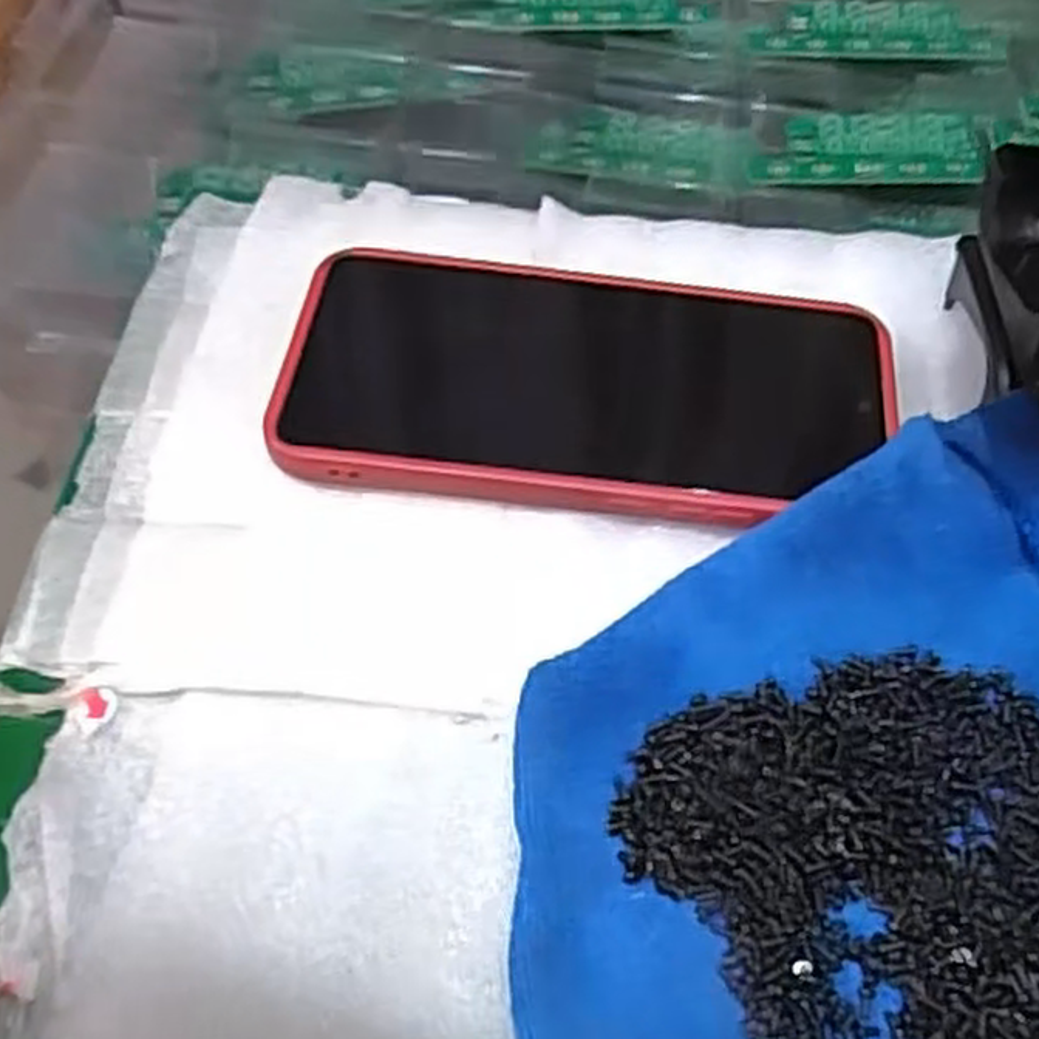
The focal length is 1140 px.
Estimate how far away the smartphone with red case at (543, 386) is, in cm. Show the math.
Edges: (284, 358), (893, 430)
Real size ≈ 16.8 cm
Size in the image = √((893 − 284)² + (430 − 358)²) = 613 px
Distance = focal length × real size ÷ size in the image = 1140 × 16.8 ÷ 613 = 31.2 cm
